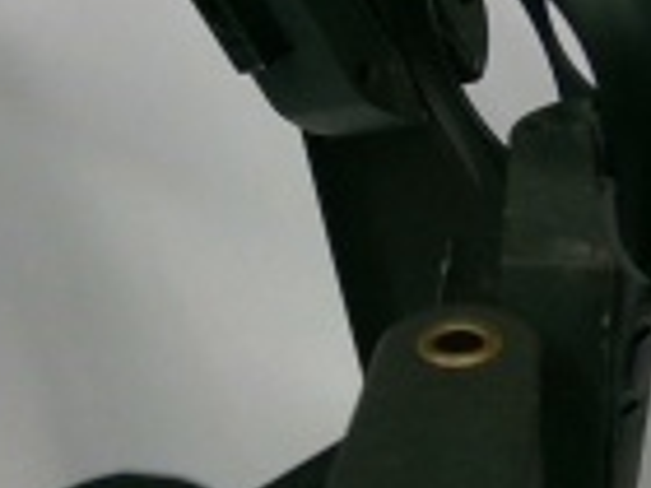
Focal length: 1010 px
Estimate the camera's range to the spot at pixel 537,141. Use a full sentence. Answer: From the lens, the spot at pixel 537,141 is about 9.4 cm away.
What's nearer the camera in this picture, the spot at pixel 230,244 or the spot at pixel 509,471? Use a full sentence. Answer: Checking the spot at pixel 230,244 against the spot at pixel 509,471, the one with less depth is the spot at pixel 509,471.
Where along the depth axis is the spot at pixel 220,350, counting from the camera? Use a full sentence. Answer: Measured from the camera, the spot at pixel 220,350 is 29.0 cm away.
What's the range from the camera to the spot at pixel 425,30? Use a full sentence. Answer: In this image, the depth of the spot at pixel 425,30 is roughly 13.0 cm.
